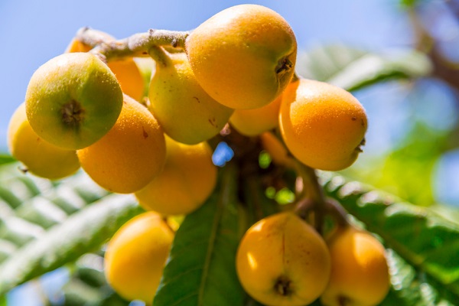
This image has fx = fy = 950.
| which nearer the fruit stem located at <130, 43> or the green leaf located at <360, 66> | the fruit stem |
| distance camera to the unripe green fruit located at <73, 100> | 33.1 centimetres |
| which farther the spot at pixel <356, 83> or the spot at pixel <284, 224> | the spot at pixel <356, 83> |
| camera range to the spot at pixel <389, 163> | 75.6 centimetres |
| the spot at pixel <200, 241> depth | 42.2 centimetres |
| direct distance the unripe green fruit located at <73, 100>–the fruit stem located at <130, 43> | 5.2 centimetres |
